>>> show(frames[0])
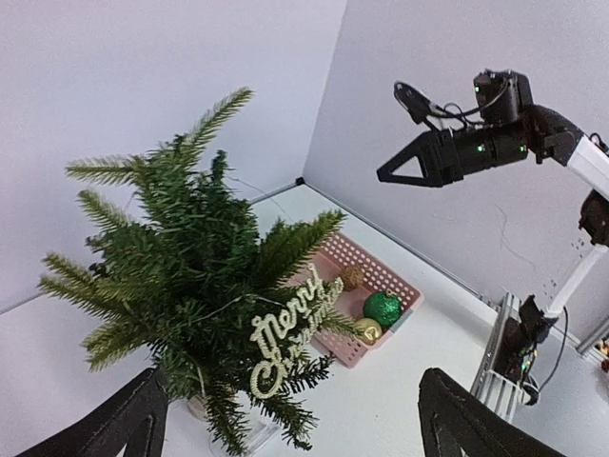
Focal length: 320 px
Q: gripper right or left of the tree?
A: Right
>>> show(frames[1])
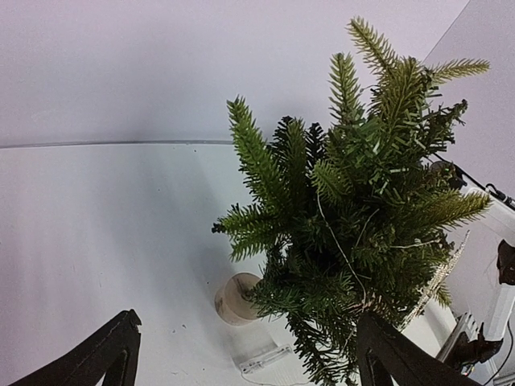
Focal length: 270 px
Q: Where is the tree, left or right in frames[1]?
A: Right
